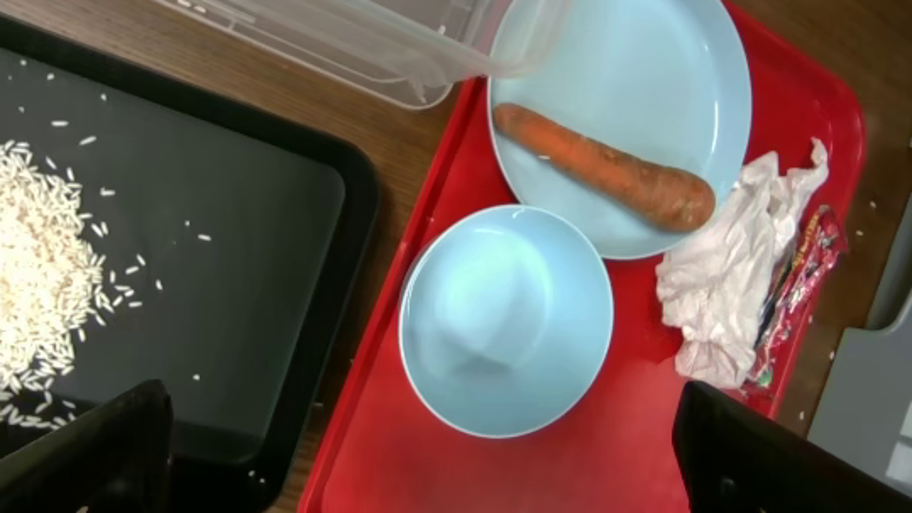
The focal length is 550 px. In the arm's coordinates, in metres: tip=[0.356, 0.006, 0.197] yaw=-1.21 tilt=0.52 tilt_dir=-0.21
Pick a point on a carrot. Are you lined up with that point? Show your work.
Carrot: at (662, 192)
Where the gripper would land: (313, 269)
Offset right in the picture ≈ 0.193 m
Offset up in the picture ≈ 0.043 m
Picture right, in the arm's axes = (cos(yaw), sin(yaw)) = (cos(-1.21), sin(-1.21)) = (0.353, -0.936)
Picture up, in the arm's axes = (-sin(yaw), cos(yaw)) = (0.936, 0.353)
Move = offset right * picture right + offset up * picture up = 0.193 * (0.353, -0.936) + 0.043 * (0.936, 0.353) = (0.108, -0.165) m
Target = tip + move = (0.356, 0.006) + (0.108, -0.165) = (0.464, -0.159) m
Length of the move = sqrt(0.108^2 + (-0.165)^2) = 0.197 m
Lined up (within 0.02 m)? 0.197 >= 0.02, so no
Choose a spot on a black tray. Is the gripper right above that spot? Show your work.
Black tray: at (208, 163)
Where the gripper would land: (313, 269)
Offset right in the picture ≈ -0.052 m
Offset up in the picture ≈ 0.054 m
Picture right, in the arm's axes = (cos(yaw), sin(yaw)) = (cos(-1.21), sin(-1.21)) = (0.353, -0.936)
Picture up, in the arm's axes = (-sin(yaw), cos(yaw)) = (0.936, 0.353)
Move = offset right * picture right + offset up * picture up = -0.052 * (0.353, -0.936) + 0.054 * (0.936, 0.353) = (0.032, 0.068) m
Target = tip + move = (0.356, 0.006) + (0.032, 0.068) = (0.388, 0.074) m
Length of the move = sqrt(0.032^2 + 0.068^2) = 0.075 m
Lined up (within 0.02 m)? 0.075 >= 0.02, so no
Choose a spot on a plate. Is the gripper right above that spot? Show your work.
Plate: at (640, 82)
Where the gripper would land: (313, 269)
Offset right in the picture ≈ 0.199 m
Offset up in the picture ≈ 0.112 m
Picture right, in the arm's axes = (cos(yaw), sin(yaw)) = (cos(-1.21), sin(-1.21)) = (0.353, -0.936)
Picture up, in the arm's axes = (-sin(yaw), cos(yaw)) = (0.936, 0.353)
Move = offset right * picture right + offset up * picture up = 0.199 * (0.353, -0.936) + 0.112 * (0.936, 0.353) = (0.175, -0.147) m
Target = tip + move = (0.356, 0.006) + (0.175, -0.147) = (0.531, -0.141) m
Length of the move = sqrt(0.175^2 + (-0.147)^2) = 0.229 m
Lined up (within 0.02 m)? 0.229 >= 0.02, so no
